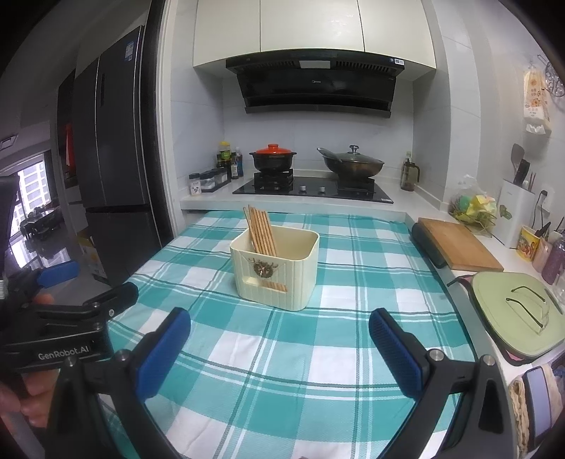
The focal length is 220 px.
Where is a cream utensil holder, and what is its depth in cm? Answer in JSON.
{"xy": [257, 273], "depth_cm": 40.1}
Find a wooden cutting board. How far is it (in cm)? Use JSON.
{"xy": [463, 252], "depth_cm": 43.2}
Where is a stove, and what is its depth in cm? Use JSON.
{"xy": [281, 184], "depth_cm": 107.2}
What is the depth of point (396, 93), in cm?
95.4
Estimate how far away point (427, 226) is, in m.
0.584
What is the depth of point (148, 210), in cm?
95.3
